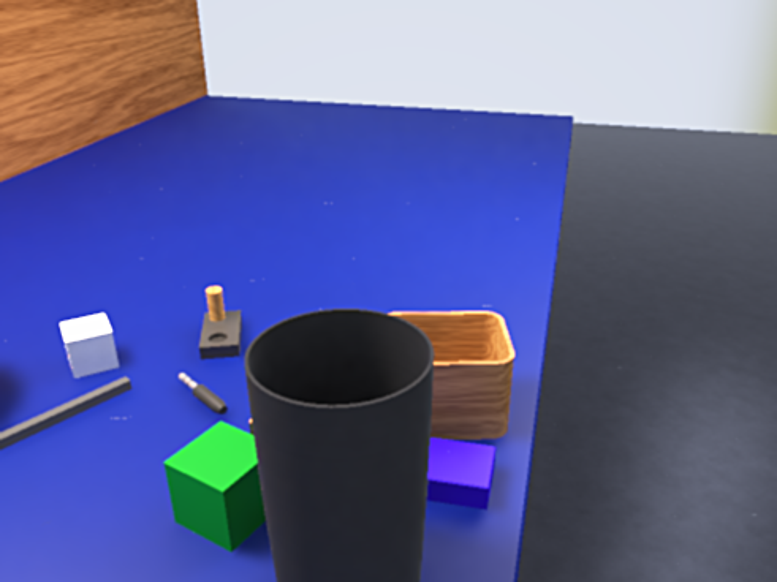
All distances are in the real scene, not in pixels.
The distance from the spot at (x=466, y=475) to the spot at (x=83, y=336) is 14.2 inches.
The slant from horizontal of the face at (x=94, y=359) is 90 deg.
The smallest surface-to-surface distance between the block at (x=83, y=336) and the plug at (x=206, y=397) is 2.6 inches.
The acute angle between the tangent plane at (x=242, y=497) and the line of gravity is 0 deg.
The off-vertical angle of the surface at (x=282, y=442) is 1 deg.
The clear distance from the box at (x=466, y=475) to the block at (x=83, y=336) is 11.5 inches.
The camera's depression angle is 26 deg.
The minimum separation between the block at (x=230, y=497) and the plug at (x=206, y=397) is 3.0 inches.
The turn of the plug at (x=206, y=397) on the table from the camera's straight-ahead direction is 43 deg.
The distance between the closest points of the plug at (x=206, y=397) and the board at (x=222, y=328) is 1.4 inches.
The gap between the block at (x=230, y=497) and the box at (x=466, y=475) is 3.2 inches.
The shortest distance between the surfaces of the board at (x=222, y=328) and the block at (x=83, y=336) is 2.8 inches.
